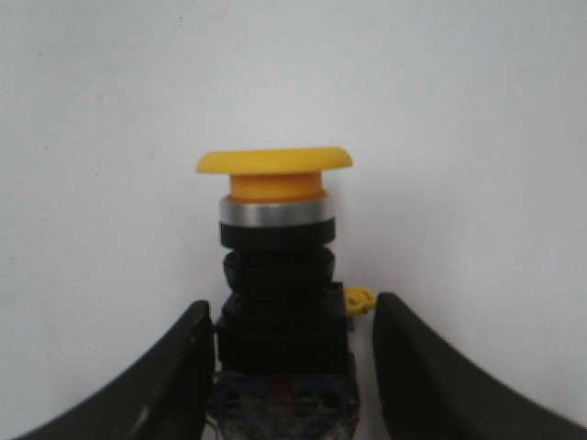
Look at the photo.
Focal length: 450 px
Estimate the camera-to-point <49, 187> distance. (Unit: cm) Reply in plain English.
In camera coordinates, point <49, 187> has a depth of 13.2 centimetres.

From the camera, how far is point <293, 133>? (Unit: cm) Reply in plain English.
Along the camera's viewing axis, point <293, 133> is 12.8 centimetres out.

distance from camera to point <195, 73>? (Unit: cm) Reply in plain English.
Seen from the camera, point <195, 73> lies at a depth of 13.0 centimetres.

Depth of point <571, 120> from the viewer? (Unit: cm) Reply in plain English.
In camera coordinates, point <571, 120> has a depth of 12.5 centimetres.

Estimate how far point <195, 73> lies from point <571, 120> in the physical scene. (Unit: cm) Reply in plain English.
The straight-line distance between point <571, 120> and point <195, 73> is 10.6 centimetres.

